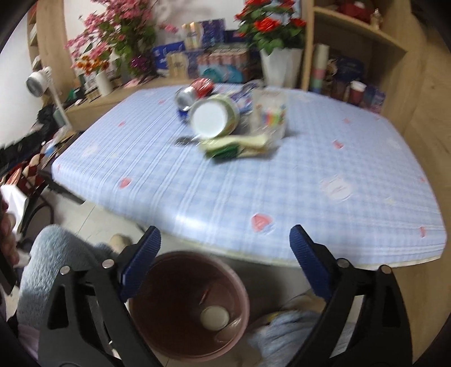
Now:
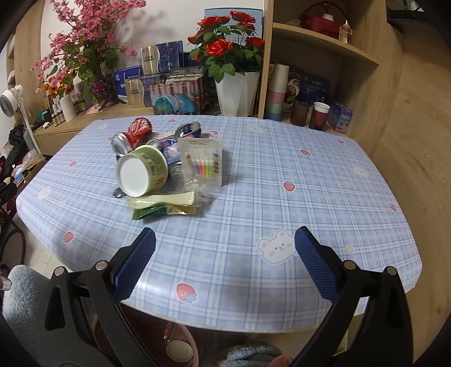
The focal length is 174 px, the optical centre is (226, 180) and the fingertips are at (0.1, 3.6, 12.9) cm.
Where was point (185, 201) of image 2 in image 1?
[260, 142]
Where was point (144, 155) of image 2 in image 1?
[221, 100]
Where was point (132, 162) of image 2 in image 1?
[206, 107]
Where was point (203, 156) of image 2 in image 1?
[272, 106]
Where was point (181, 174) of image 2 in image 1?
[249, 123]
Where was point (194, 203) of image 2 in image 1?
[265, 146]
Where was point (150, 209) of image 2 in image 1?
[223, 149]
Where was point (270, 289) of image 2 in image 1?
[335, 222]
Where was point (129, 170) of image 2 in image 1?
[203, 114]
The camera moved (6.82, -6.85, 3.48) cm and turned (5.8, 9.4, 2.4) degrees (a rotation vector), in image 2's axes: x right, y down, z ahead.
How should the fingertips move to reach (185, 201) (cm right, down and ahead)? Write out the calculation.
Same point in image 1: (260, 142)
Lens distortion: small
With the camera's turn undone = (260, 142) rotated by (-5.8, -9.4, -2.4) degrees = (230, 160)
Disparity in x = 230 − 185 = 45 px
Pixels from centre = 230 − 226 = 4 px
Depth = (focal length × move right − pixels from centre × move ahead) ÷ disparity = (174 × 6.82 − 4 × 3.48) ÷ 45 = (1186.68 − 13.92) ÷ 45 = 1172.76 ÷ 45 = 26.1 cm
Right of the camera = (x − centre x) × depth ÷ focal length = (185 − 226) × 26.1 ÷ 174 = -6.2 cm
Down from the camera = (y − centre y) × depth ÷ focal length = (201 − 180) × 26.1 ÷ 174 = 3.1 cm
From the fingertips = (right, down, depth) − fingertips = (-6.2, 3.1, 26.1) − (0.1, 3.6, 12.9) = (-6.3, -0.5, 13.2) cm
Between the fingers? no
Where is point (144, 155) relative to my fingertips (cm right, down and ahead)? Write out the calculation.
Same point in image 1: (221, 100)
Lens distortion: too large to triangulate
Estimated depth ≈ 25.4 cm
Right of the camera ≈ -13.0 cm
Down from the camera ≈ -4.0 cm
From the fingertips = (right, down, depth) − fingertips = (-13.0, -4.0, 25.4) − (0.1, 3.6, 12.9) = (-13.1, -7.6, 12.5) cm
Between the fingers? no
